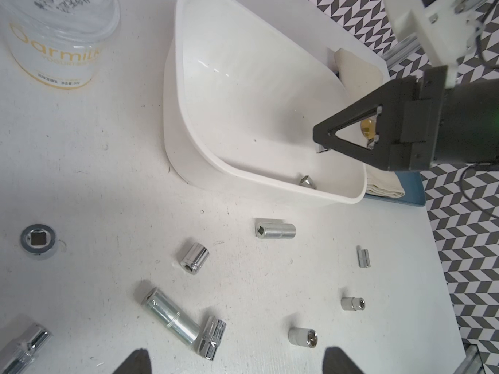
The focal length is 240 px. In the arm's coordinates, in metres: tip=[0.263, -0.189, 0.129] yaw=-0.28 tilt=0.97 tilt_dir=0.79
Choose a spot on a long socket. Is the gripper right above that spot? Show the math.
Long socket: at (171, 315)
Where the gripper would land: (134, 327)
Gap right in the image ≈ 0.022 m
Gap up in the image ≈ 0.007 m
Image right, in the arm's axes = (cos(yaw), sin(yaw)) = (cos(-0.28), sin(-0.28)) = (0.961, -0.276)
Image up, in the arm's axes = (-sin(yaw), cos(yaw)) = (0.276, 0.961)
Move = gap right × image right + gap up × image up = 0.022 × (0.961, -0.276) + 0.007 × (0.276, 0.961) = (0.023, 0.001) m
Target = tip + move = (0.263, -0.189) + (0.023, 0.001) = (0.286, -0.188) m
Distance to move = √(0.023² + 0.001²) = 0.023 m
Lined up (within 0.02 m)? 0.023 ≥ 0.02, so no
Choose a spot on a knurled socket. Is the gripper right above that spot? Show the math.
Knurled socket: at (212, 334)
Where the gripper would land: (134, 327)
Gap right in the image ≈ 0.060 m
Gap up in the image ≈ -0.006 m
Image right, in the arm's axes = (cos(yaw), sin(yaw)) = (cos(-0.28), sin(-0.28)) = (0.961, -0.276)
Image up, in the arm's axes = (-sin(yaw), cos(yaw)) = (0.276, 0.961)
Move = gap right × image right + gap up × image up = 0.060 × (0.961, -0.276) + (-0.006) × (0.276, 0.961) = (0.056, -0.022) m
Target = tip + move = (0.263, -0.189) + (0.056, -0.022) = (0.319, -0.211) m
Distance to move = √(0.056² + (-0.022)²) = 0.060 m
Lined up (within 0.02 m)? 0.060 ≥ 0.02, so no
